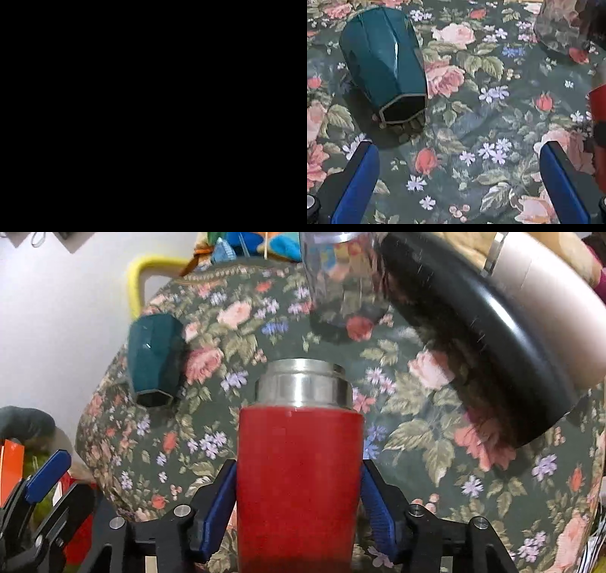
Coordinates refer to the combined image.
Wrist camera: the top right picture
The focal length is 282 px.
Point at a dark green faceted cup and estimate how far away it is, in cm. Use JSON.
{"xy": [384, 63], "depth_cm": 21.6}
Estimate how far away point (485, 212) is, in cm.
19.6
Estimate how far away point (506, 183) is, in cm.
21.2
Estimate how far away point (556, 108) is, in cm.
26.2
